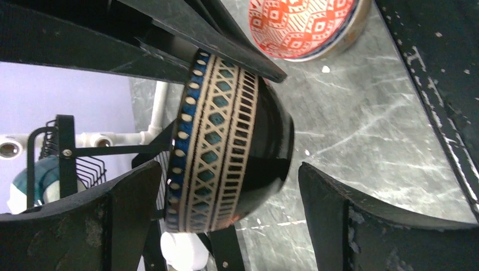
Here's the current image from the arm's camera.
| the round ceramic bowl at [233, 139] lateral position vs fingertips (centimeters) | right: 0.4 |
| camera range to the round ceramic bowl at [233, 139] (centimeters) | 10.5 |
